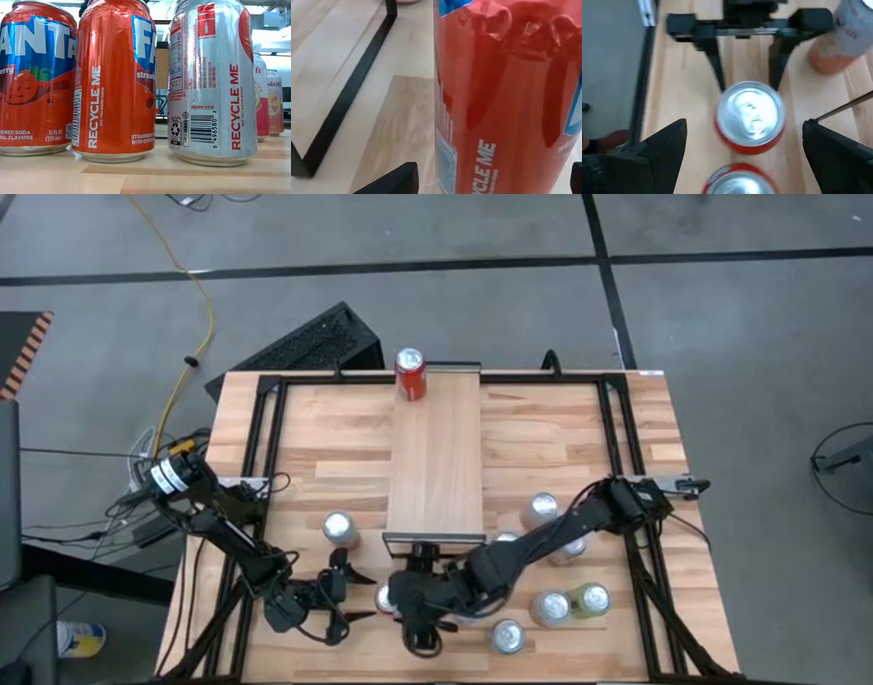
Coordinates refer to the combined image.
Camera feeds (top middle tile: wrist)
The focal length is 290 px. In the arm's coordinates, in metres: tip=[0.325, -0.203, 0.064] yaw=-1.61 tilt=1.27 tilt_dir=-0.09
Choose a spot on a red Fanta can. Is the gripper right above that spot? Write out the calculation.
Red Fanta can: at (528, 86)
Going straight down, the gripper lands at: (494, 174)
Offset right in the picture: about 0.002 m
Offset up in the picture: about 0.001 m
Picture right, in the arm's axes = (cos(yaw), sin(yaw)) = (cos(-1.61), sin(-1.61)) = (-0.039, -0.999)
Picture up, in the arm's axes = (-sin(yaw), cos(yaw)) = (0.999, -0.039)
Move = offset right * picture right + offset up * picture up = 0.002 * (-0.039, -0.999) + 0.001 * (0.999, -0.039) = (0.001, -0.002) m
New position = tip + move = (0.325, -0.203) + (0.001, -0.002) = (0.326, -0.205) m
Length of the move = sqrt(0.001^2 + (-0.002)^2) = 0.002 m
Lined up (within 0.02 m)? 0.002 < 0.02, so yes
